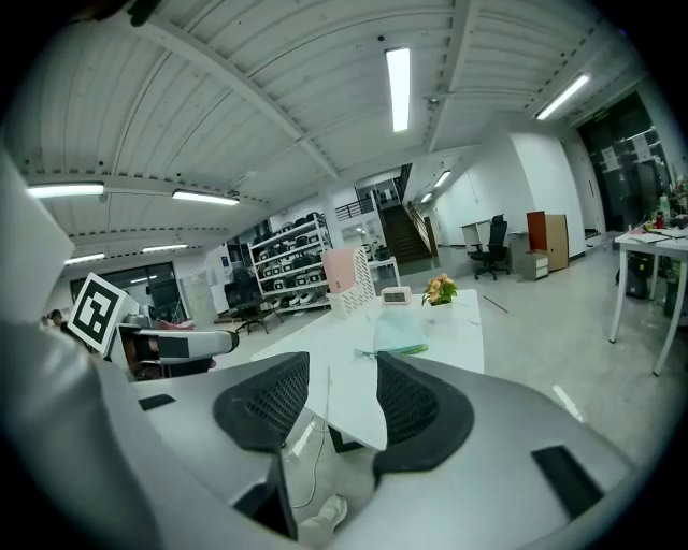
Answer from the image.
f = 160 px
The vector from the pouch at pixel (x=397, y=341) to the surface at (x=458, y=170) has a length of 16.5 feet.
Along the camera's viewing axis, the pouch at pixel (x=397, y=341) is 1.3 feet out.
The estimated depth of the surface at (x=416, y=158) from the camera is 9.2 feet.
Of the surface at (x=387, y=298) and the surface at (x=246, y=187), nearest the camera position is the surface at (x=387, y=298).
